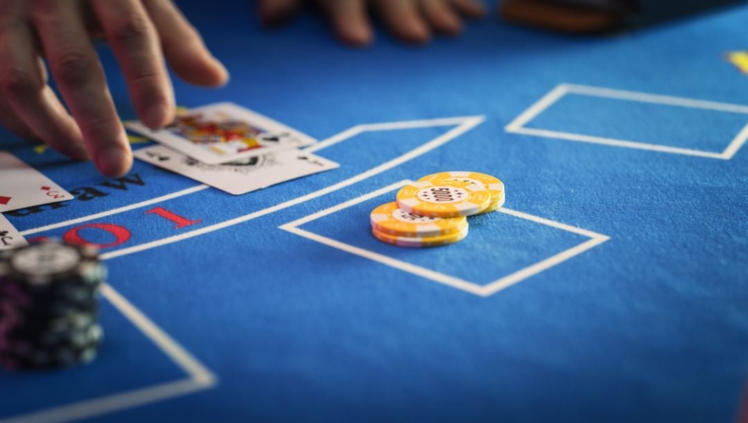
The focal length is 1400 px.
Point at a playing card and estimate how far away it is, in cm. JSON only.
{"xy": [239, 169], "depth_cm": 63.9}
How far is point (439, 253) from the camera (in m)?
0.555
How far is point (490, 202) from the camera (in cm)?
59.0
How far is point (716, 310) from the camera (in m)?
0.519
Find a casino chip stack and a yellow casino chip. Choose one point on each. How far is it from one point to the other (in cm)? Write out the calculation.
Casino chip stack: at (436, 209), depth ≈ 57.2 cm
Yellow casino chip: at (443, 198), depth ≈ 58.3 cm
Difference across the image ≈ 0.6 cm
Depth difference = 58.3 - 57.2 = 1.1 cm
Straight-line distance = sqrt(difference across the image^2 + depth difference^2) = sqrt(0.6^2 + 1.1^2) = 1.3 cm
